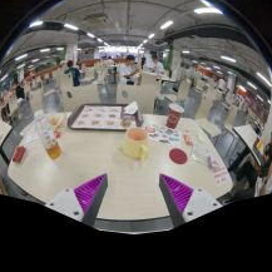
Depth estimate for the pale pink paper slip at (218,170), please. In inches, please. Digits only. 15.4
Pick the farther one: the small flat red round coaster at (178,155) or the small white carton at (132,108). small white carton
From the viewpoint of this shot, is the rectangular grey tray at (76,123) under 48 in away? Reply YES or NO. YES
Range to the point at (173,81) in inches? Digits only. 82.7
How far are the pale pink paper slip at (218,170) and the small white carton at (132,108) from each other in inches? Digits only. 24.6
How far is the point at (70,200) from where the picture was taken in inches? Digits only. 2.8
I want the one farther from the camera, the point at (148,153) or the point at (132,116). point at (132,116)
